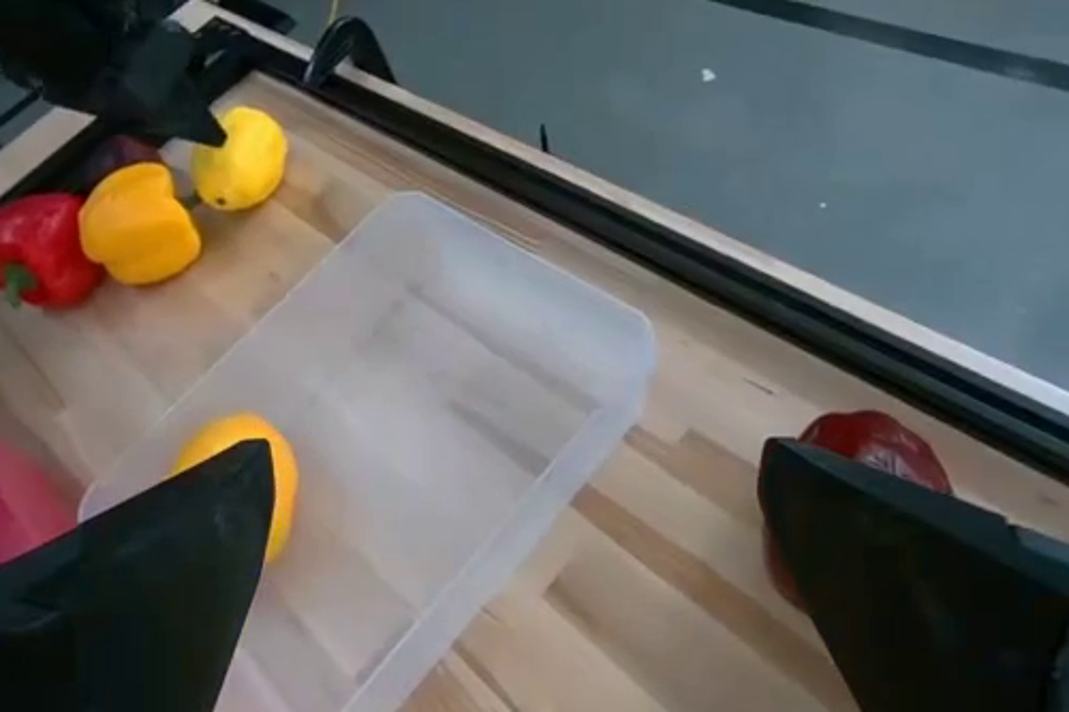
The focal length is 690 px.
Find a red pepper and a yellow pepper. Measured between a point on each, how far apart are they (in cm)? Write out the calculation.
Red pepper: pixel (33, 261), depth ≈ 49.5 cm
Yellow pepper: pixel (137, 231), depth ≈ 48.0 cm
Gap in the image plane ≈ 8.5 cm
Depth gap = 49.5 - 48.0 = 1.5 cm
Straight-line distance = sqrt(gap in the image plane^2 + depth gap^2) = sqrt(8.5^2 + 1.5^2) = 8.6 cm
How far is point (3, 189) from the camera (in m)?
0.646
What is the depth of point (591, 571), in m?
0.333
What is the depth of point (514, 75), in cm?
187.6
